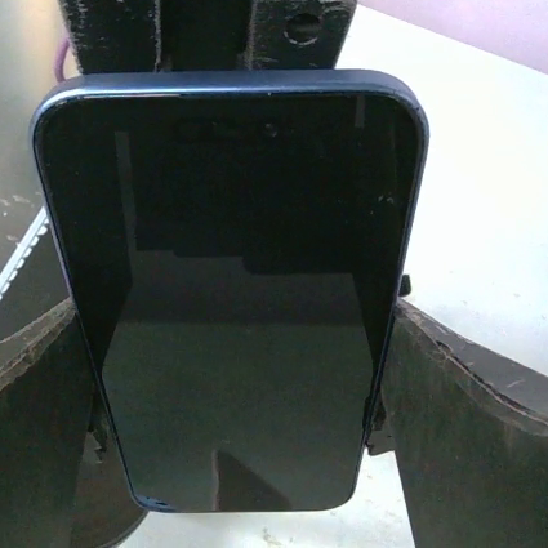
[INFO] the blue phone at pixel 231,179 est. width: 7.0cm
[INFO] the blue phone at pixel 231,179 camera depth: 10.2cm
